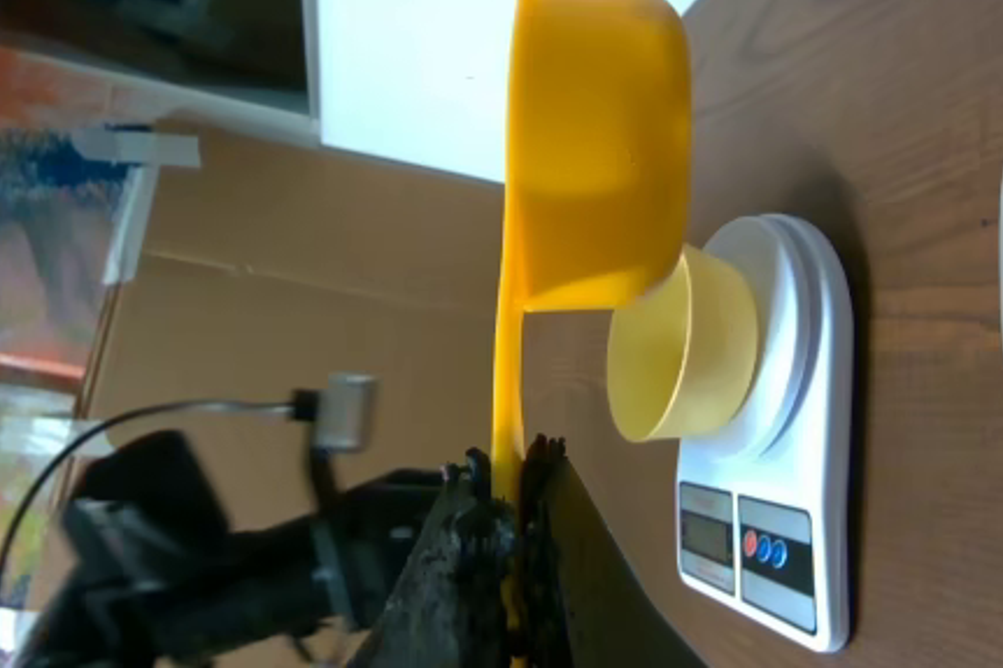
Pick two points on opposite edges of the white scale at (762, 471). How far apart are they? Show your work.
True span ≈ 21.3 cm
Edges: (762, 621), (768, 214)
Span in pixels = √((768 - 762)² + (621 - 214)²) = 407 px
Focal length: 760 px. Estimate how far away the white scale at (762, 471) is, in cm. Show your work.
Depth = focal length · true span / span in pixels = 760 · 21.3 / 407 = 39.8 cm
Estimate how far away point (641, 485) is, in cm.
59.9
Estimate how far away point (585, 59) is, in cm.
9.8
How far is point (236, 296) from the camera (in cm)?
115.0
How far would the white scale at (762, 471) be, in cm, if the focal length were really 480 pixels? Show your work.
Depth = focal length · true span / span in pixels = 480 · 21.3 / 407 = 25.1 cm
